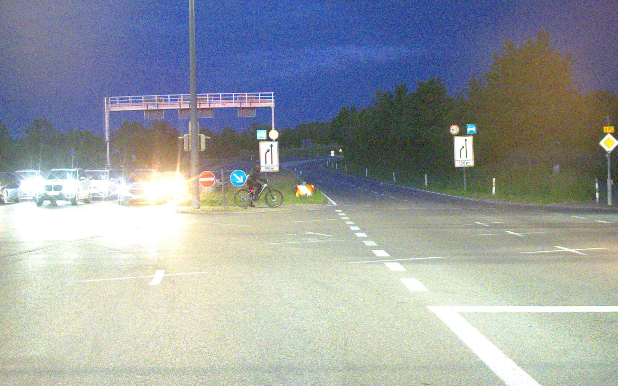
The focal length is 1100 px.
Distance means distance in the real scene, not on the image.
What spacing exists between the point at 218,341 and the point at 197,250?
11.8 metres

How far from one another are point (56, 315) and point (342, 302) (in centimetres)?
324

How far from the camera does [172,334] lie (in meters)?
10.3

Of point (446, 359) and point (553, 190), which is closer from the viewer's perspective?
point (446, 359)

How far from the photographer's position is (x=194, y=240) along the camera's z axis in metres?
24.8

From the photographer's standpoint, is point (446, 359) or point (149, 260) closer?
point (446, 359)

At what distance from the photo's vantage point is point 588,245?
76.1 ft

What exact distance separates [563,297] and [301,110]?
5990 centimetres

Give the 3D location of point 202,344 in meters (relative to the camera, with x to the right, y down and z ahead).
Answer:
(-0.93, 1.38, 9.82)

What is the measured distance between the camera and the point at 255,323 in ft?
36.4

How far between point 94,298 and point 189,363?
487cm

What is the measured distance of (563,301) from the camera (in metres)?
13.1

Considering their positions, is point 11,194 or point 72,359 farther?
point 11,194

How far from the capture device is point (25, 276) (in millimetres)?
16073

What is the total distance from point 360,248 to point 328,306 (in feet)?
32.0

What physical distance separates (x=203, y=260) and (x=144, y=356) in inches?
401

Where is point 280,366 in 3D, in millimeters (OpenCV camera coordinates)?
(-209, 1392, 8722)

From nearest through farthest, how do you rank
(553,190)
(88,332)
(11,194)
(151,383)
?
(151,383), (88,332), (11,194), (553,190)

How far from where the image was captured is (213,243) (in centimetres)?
2372

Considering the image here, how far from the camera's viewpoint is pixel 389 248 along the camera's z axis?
73.0ft

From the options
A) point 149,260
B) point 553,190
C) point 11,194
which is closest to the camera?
point 149,260

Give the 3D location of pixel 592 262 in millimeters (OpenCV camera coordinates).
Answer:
(4898, 1251, 18942)

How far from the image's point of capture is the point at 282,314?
38.5 feet
